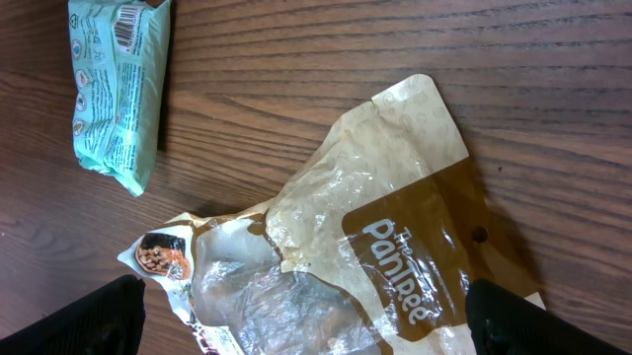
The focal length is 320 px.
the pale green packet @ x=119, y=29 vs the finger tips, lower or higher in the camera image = higher
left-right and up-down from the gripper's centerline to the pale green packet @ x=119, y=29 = 117mm left / 73mm up
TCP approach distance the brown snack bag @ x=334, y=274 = 53mm
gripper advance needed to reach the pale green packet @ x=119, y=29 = 137mm
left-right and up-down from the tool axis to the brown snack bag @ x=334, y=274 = 10mm right / 40mm down
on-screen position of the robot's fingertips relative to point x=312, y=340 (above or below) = above
